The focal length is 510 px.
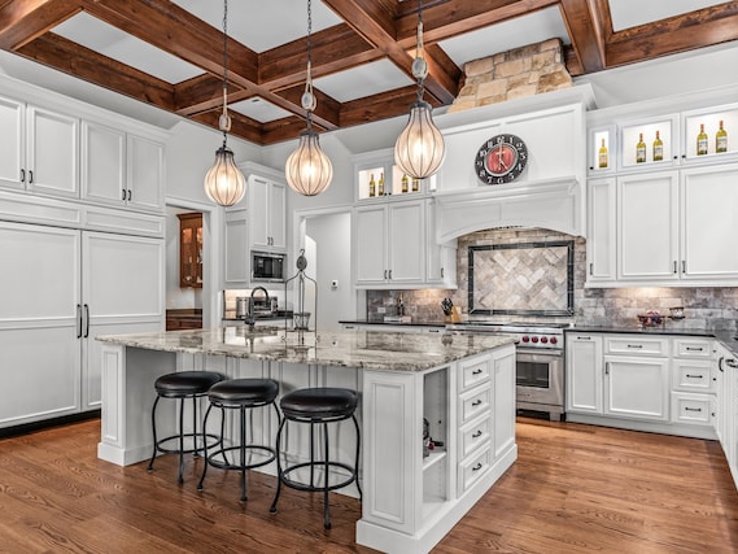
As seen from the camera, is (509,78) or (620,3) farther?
(509,78)

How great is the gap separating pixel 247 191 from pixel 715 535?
5488 millimetres

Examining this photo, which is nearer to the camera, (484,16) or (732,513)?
(732,513)

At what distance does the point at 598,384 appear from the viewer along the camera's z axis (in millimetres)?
4510

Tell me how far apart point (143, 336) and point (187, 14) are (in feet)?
8.53

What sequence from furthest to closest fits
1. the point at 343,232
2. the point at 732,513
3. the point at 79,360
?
the point at 343,232, the point at 79,360, the point at 732,513

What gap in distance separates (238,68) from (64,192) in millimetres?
1912

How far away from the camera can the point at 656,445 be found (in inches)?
157

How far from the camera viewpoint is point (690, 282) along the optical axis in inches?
171

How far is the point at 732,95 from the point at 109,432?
5.49 meters

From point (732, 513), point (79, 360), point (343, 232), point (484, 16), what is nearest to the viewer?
point (732, 513)

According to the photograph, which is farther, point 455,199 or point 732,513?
point 455,199

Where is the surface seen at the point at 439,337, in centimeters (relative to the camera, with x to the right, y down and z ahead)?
(47, 41, 342)

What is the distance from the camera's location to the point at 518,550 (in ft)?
7.72

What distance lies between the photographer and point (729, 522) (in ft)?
8.67

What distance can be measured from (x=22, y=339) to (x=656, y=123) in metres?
5.75

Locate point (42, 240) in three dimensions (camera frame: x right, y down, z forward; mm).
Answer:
(-2779, -308, 4317)

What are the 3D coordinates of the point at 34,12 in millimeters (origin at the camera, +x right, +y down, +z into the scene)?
(-2453, -1940, 3722)

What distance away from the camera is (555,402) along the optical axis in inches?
184

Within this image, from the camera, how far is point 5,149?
4.09 meters

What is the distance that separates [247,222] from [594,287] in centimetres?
404

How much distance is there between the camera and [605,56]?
14.9 ft

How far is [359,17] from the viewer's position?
377 centimetres
